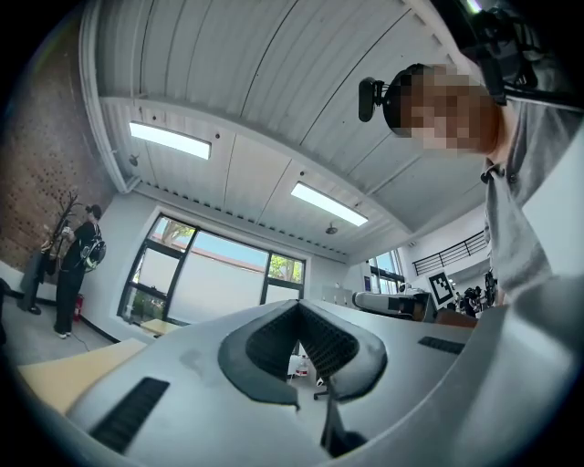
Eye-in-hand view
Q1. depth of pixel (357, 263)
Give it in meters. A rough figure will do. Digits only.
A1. 3.35

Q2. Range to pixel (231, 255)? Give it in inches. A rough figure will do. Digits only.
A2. 107

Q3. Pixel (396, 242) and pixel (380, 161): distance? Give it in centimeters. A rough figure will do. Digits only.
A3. 182

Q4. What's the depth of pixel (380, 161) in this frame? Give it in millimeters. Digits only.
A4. 1431

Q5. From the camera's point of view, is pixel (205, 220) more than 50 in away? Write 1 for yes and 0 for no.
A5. 1

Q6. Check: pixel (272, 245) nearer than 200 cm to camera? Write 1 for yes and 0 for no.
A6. 0

